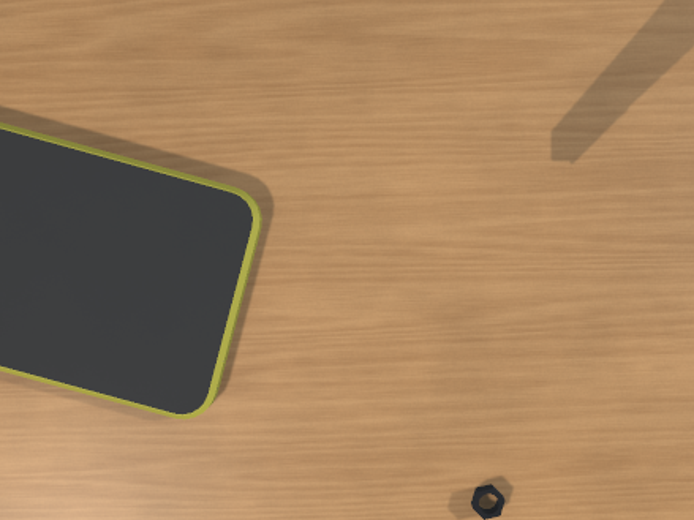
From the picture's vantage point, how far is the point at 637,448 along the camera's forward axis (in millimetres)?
252

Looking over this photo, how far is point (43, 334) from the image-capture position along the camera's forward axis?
0.825 feet

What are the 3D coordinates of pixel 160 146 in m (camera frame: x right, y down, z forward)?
(-0.061, -0.037, 0.257)

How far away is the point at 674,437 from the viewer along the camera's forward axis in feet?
0.826

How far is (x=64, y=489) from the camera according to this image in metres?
0.260

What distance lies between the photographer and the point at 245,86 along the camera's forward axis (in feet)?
0.839

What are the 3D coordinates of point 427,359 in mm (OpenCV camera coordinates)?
(27, 33, 255)

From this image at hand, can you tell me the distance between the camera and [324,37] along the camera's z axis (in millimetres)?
254

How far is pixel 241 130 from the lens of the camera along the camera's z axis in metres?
0.256

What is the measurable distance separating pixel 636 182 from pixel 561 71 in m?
0.043

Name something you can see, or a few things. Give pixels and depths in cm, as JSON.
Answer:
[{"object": "nut", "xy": [490, 511], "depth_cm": 25.2}, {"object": "phone", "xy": [51, 256], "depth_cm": 25.1}]

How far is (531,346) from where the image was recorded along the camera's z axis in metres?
0.253
